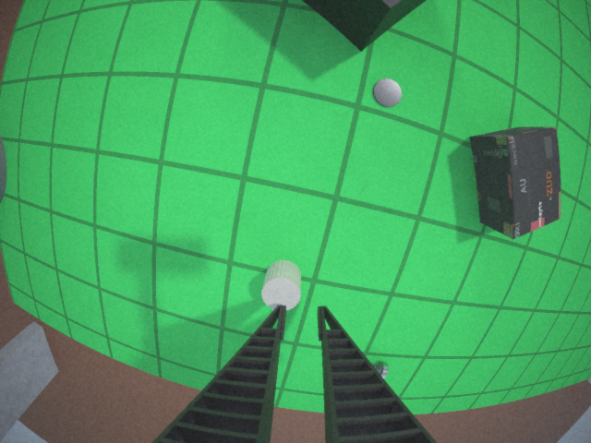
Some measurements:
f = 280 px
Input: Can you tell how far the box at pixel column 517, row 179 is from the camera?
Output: Relative to the camera, the box at pixel column 517, row 179 sits at a depth of 12.4 centimeters.
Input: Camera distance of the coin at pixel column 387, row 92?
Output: The coin at pixel column 387, row 92 appears at a camera distance of 15.1 centimeters.
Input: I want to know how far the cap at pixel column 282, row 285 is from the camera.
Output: The image puts the cap at pixel column 282, row 285 at a depth of 16.0 centimeters.
